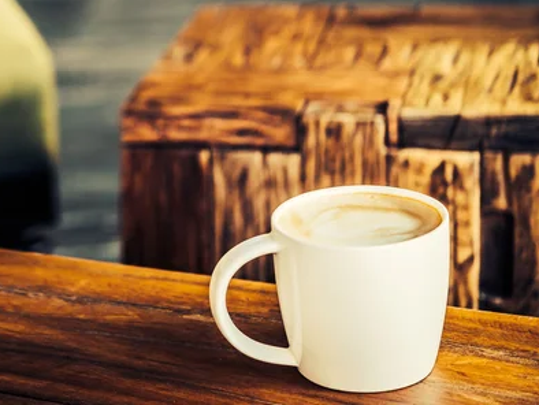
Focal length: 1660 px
Seen from the camera, the foam on coffee lies at a depth of 83.3 centimeters.
The mug rim lies at roughly 85.7 centimeters from the camera.
The estimated depth of the white coffee mug from the camera is 80.4 centimeters.
From the lens, point <400, 116> is about 111.8 centimeters away.
The camera is separated from point <48, 322> by 90.0 centimeters.
